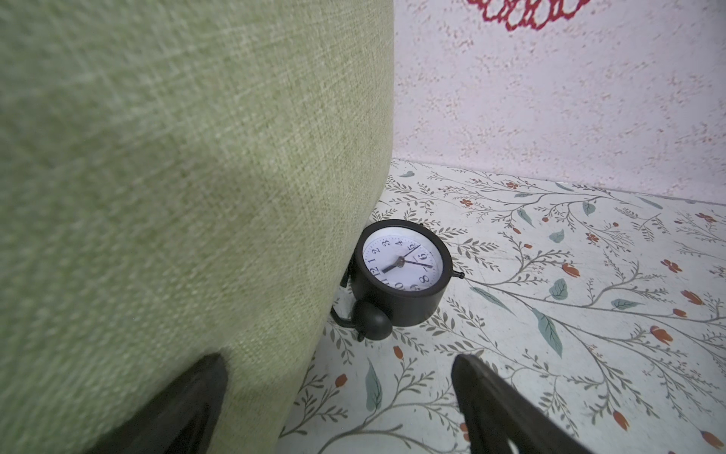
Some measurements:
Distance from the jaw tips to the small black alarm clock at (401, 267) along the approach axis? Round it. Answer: Looks like 12 cm.
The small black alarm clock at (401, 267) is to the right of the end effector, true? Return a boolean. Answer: true
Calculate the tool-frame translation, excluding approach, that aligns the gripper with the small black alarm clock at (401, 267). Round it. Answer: Go 5 cm to the right and 5 cm down.
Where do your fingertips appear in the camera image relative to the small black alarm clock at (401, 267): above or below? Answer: The fingertips appear below the small black alarm clock at (401, 267) in the camera image.
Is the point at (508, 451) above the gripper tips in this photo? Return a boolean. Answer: False.
